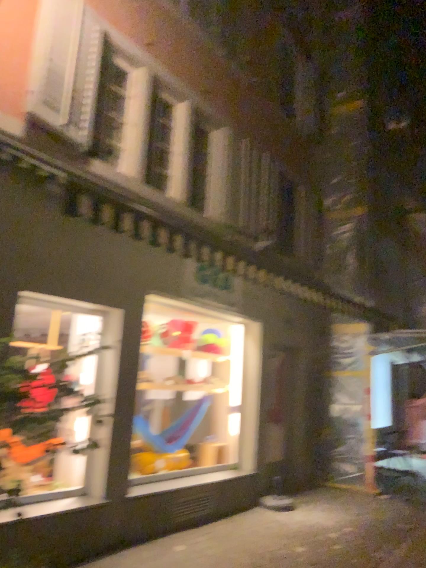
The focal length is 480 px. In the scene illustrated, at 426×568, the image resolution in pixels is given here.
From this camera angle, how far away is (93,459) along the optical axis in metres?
4.22

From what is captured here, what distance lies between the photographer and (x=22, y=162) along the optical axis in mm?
3959

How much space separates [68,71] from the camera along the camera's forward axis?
13.5ft

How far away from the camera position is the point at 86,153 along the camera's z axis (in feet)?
14.3

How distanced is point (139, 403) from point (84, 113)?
2.74m

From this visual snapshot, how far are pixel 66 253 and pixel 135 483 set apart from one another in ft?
7.35

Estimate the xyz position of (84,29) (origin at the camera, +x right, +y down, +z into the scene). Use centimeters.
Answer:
(-110, -214, 410)

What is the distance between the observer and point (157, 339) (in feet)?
15.9

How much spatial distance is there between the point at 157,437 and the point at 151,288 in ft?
4.89

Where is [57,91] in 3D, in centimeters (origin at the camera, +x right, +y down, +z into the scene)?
(-134, -162, 414)

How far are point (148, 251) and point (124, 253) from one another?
0.84ft

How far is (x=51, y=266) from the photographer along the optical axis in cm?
417

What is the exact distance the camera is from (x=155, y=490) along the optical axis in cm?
457

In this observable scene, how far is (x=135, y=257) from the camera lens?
4.68 meters

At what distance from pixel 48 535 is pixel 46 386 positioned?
1917 millimetres

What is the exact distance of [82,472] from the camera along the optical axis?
4.23 m

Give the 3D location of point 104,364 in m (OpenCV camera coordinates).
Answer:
(-1.02, 0.82, 4.53)
